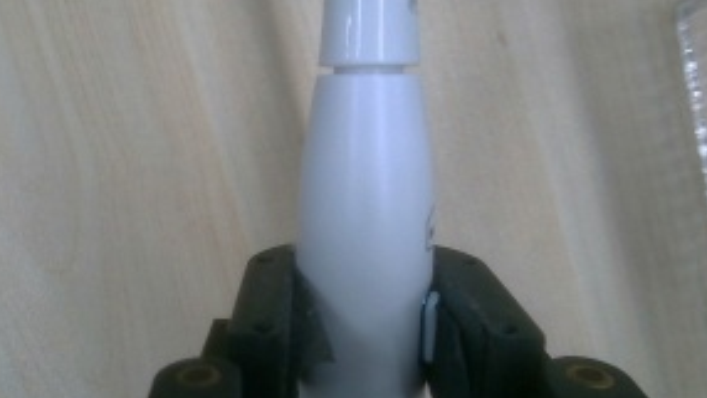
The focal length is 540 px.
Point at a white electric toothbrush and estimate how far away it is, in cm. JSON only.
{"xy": [364, 243], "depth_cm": 8.4}
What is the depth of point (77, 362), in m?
0.141
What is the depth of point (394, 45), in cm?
8.0
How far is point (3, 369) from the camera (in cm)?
14.1
